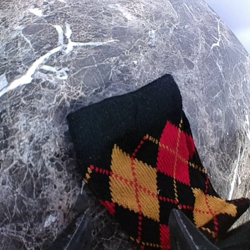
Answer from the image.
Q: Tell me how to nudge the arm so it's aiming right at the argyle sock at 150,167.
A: right 1.5 cm, up 1.0 cm
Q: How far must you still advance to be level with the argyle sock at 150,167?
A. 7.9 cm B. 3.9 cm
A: B
